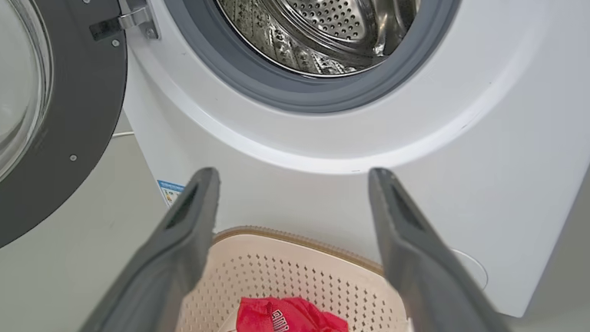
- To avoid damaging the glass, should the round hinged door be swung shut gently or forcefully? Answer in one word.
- Gently
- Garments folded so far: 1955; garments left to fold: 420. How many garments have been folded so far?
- 1955 garments
- Guess how far the washing machine door seen at (84, 100) is from the lens. Roughly is fine.
- 455 mm
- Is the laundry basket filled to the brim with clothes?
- No, only a small amount of fabric is visible in it.
- How far away does the spot at (103, 21) sit from the point where this was shot? Roughly is fine.
- 448 mm
- Estimate depth: the spot at (116, 187). Roughly is fine.
- 942 mm
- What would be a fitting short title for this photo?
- Laundry day at the washer
